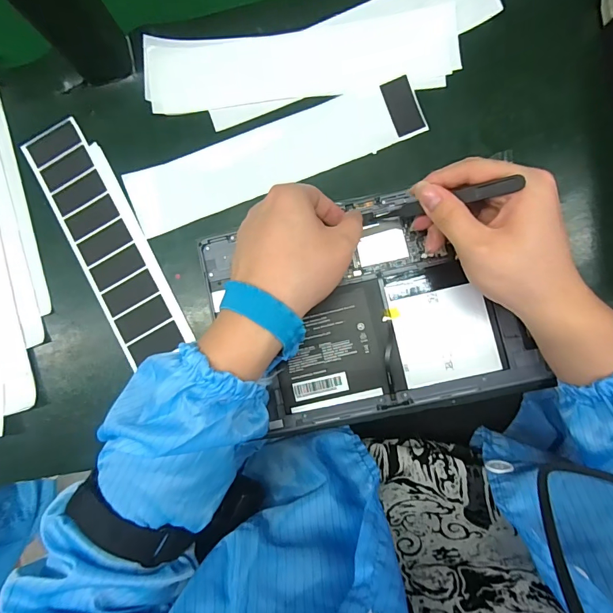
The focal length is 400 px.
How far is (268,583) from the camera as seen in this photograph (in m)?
0.221

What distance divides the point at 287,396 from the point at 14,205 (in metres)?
0.315

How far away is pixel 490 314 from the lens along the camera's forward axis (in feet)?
1.017

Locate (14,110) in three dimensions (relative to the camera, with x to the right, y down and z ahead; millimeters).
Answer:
(-279, -187, 383)

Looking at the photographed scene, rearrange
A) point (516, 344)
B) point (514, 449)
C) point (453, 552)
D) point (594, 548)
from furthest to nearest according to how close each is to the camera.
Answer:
1. point (514, 449)
2. point (516, 344)
3. point (453, 552)
4. point (594, 548)

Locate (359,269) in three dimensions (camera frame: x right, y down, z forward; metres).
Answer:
(0.043, -0.029, 0.322)

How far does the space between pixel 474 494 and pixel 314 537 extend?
13.2 cm

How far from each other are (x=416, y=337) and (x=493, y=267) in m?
0.087

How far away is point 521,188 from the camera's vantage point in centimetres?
24.1

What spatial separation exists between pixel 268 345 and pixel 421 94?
266 millimetres

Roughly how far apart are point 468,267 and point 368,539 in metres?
0.178

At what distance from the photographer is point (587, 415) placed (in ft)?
0.908

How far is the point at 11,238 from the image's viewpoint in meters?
0.376

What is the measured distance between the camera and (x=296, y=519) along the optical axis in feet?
0.896

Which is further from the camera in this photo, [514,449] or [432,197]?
[514,449]

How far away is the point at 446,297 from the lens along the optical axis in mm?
313

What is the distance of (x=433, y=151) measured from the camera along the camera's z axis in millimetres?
349

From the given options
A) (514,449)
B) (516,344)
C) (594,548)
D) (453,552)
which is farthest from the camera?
(514,449)

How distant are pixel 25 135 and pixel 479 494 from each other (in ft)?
1.675

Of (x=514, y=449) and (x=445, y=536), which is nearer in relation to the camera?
(x=445, y=536)

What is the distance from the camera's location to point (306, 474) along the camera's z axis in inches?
13.03

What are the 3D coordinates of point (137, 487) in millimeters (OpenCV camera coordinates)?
(-99, 107, 236)

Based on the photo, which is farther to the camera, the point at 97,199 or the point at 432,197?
the point at 97,199
